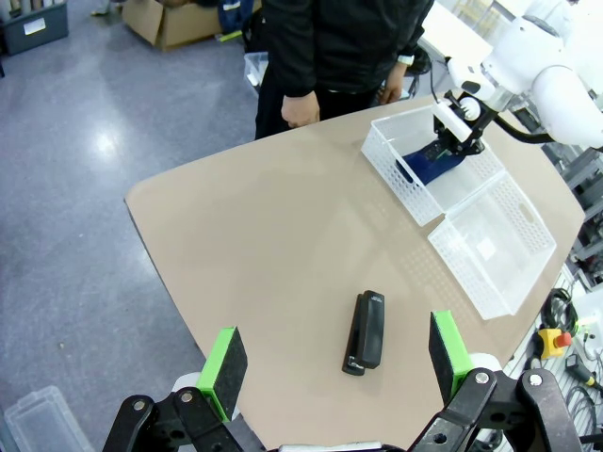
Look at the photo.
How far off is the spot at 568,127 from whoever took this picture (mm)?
It's 371 millimetres away.
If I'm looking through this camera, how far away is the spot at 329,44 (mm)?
The spot at 329,44 sits about 679 millimetres away.
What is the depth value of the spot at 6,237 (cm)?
It's 110.7 centimetres away.
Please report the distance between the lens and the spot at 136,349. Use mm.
It's roughly 1114 millimetres from the lens.
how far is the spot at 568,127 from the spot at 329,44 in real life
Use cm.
~51.9 centimetres
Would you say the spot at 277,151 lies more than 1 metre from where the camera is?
no
